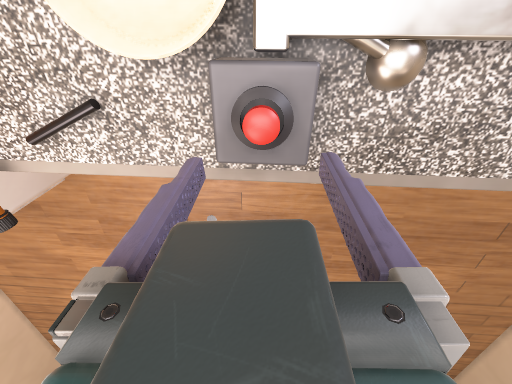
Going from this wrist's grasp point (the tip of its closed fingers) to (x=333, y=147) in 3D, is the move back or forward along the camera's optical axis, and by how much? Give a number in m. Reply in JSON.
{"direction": "forward", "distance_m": 0.094}

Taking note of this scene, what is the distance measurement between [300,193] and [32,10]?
4.064ft

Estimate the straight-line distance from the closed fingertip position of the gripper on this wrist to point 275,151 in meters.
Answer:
0.061

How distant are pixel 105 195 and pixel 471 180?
1.652m

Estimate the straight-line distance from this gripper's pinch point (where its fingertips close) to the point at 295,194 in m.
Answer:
1.211

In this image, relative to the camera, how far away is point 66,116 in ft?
0.819

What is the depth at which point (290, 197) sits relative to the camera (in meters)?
1.371

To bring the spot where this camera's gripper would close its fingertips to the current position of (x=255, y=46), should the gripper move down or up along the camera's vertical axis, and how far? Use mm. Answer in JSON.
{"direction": "up", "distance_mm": 101}

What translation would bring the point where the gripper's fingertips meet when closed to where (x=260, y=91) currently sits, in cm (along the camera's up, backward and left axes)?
(6.2, -2.3, 0.0)

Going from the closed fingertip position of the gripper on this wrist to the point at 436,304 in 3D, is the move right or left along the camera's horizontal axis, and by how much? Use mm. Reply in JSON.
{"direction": "right", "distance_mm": 47}

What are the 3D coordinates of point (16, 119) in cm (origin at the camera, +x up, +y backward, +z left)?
(8.1, -26.7, 26.9)

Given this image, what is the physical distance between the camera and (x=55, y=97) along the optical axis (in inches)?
9.89

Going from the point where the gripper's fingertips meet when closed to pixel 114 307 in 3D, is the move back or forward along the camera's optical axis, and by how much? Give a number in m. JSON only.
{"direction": "back", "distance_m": 0.109}

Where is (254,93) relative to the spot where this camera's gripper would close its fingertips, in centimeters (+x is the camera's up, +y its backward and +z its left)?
(6.1, -2.4, 0.5)

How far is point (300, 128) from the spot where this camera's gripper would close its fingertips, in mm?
67

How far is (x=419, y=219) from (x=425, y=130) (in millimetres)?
1412

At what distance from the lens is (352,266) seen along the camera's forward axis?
5.386 feet

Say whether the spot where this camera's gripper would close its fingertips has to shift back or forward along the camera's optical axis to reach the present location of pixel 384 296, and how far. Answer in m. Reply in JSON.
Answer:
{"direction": "back", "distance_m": 0.110}

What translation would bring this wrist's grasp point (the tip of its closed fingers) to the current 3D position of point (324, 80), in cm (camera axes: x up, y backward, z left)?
(8.8, -5.9, -6.2)

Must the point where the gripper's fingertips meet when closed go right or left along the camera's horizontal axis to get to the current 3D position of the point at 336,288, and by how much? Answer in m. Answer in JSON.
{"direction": "right", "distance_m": 0.017}
